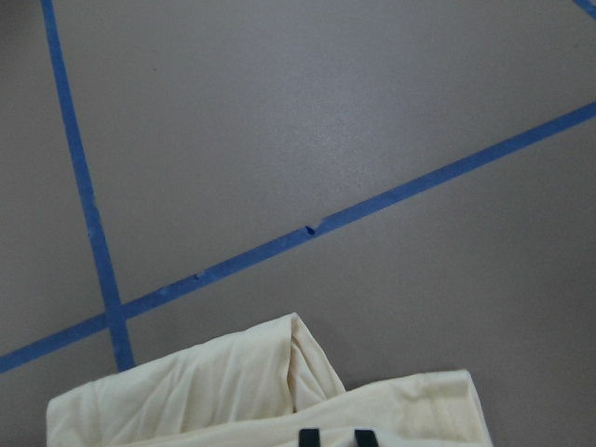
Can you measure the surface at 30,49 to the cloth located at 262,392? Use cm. 35.1 cm
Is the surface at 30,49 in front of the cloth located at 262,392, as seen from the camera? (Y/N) N
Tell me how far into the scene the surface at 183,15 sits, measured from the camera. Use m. 0.370 m
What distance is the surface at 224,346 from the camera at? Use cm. 23.2 cm
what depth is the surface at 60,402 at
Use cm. 22.3 cm
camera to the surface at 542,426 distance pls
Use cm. 20.9 cm
